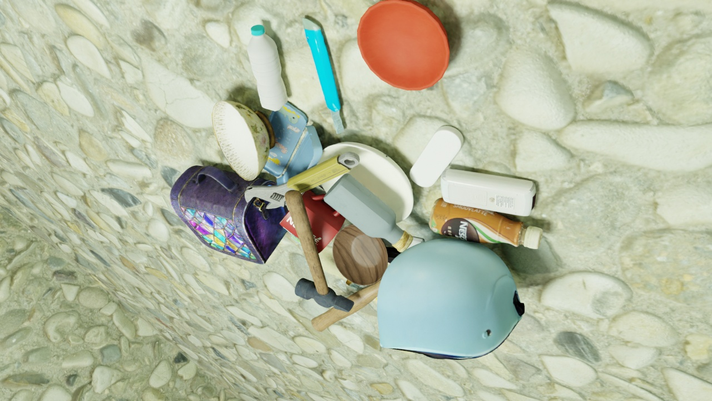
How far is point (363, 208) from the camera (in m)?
0.838
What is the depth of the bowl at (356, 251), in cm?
97.1
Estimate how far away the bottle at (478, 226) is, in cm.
78.9
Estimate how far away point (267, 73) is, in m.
0.756
